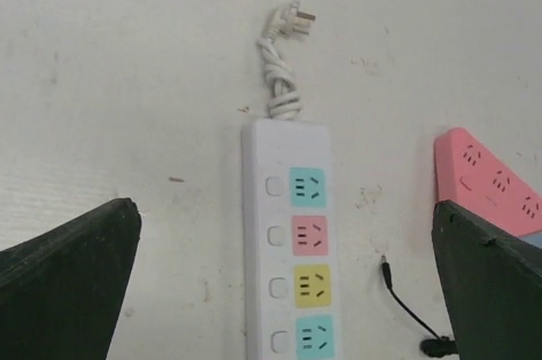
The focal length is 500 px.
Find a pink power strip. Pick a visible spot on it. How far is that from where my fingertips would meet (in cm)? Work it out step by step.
Where the fingertips would meet: pixel (283, 208), depth ~ 14.9 cm
Pink power strip: pixel (480, 185), depth ~ 51.9 cm
Ahead = object depth - fingertip depth = 51.9 - 14.9 = 37.0 cm
Right of the fingertips ~ 19.4 cm
Down from the fingertips ~ 1.8 cm
Straight-line distance = sqrt(ahead**2 + right**2 + down**2) = sqrt(37.0**2 + 19.4**2 + 1.8**2) = 41.8 cm
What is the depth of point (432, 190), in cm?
54.1
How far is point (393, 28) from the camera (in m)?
0.57
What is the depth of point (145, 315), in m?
0.38
